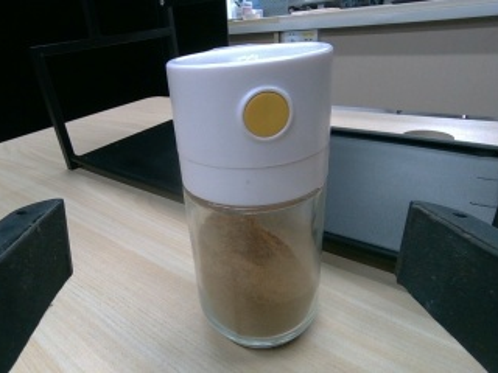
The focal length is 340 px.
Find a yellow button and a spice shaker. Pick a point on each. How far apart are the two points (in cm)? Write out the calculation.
Yellow button: pixel (265, 114), depth: about 11.4 cm
Spice shaker: pixel (249, 89), depth: about 11.1 cm
Gap in the image plane: about 0.9 cm
Depth gap = 11.4 - 11.1 = 0.3 cm
Distance = sqrt(gap in the image plane^2 + depth gap^2) = sqrt(0.9^2 + 0.3^2) = 0.9 cm
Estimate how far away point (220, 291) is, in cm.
16.0
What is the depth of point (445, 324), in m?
0.08
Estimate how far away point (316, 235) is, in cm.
15.3
